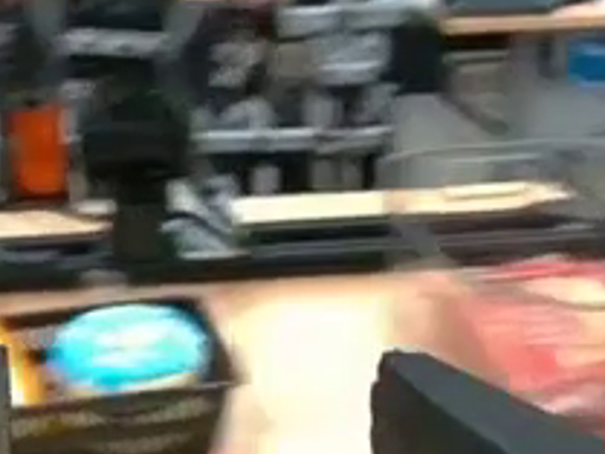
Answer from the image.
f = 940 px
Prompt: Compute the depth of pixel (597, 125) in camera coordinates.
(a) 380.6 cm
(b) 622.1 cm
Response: a

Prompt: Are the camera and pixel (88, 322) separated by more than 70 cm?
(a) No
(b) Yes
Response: a

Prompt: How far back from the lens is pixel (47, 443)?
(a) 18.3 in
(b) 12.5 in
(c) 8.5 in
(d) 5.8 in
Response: a

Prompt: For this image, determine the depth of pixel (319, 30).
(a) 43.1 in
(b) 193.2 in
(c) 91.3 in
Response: c

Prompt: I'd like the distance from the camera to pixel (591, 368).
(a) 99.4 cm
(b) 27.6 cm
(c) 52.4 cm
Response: c

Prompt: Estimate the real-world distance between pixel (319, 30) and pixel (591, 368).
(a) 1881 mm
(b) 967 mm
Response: a

